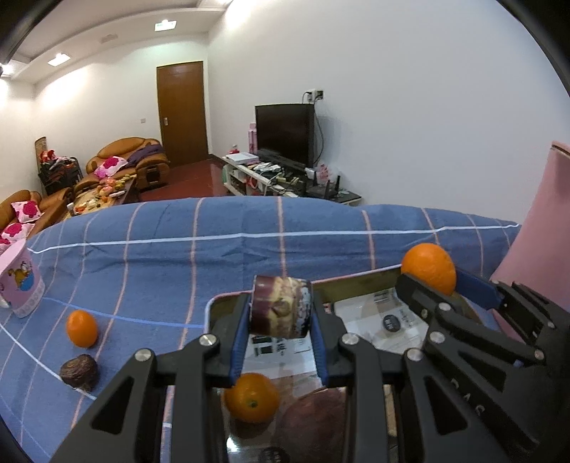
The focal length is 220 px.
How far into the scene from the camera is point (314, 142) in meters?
1.437

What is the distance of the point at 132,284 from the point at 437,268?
277 mm

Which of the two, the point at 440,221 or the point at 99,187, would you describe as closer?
the point at 440,221

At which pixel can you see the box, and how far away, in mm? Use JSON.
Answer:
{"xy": [356, 284], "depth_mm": 171}

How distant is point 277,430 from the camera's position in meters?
0.088

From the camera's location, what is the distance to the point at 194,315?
0.183 metres

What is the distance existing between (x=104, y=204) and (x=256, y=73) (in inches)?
76.74

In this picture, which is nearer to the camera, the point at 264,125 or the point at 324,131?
the point at 324,131

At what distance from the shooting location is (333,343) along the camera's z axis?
0.078 meters

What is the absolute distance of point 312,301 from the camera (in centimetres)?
10.5

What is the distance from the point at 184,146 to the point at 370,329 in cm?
435.2

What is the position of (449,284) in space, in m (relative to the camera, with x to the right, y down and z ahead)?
(0.110, 0.026, 0.108)

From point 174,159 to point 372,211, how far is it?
426.4cm

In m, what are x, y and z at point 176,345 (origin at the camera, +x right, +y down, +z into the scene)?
(-0.087, 0.086, 0.156)

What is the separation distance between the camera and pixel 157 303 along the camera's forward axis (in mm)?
188

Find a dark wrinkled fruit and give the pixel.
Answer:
[78, 371]

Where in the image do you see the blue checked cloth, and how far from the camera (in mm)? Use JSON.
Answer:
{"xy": [160, 270], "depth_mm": 205}

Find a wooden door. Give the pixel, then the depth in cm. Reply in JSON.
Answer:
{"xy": [181, 110], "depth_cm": 320.1}

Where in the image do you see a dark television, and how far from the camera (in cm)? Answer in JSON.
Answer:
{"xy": [285, 133], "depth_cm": 149.8}

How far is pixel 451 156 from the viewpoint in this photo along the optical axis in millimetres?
696

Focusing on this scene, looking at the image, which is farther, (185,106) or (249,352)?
(185,106)

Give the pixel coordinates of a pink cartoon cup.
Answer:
[22,284]

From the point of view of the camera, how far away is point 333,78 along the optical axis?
1089mm
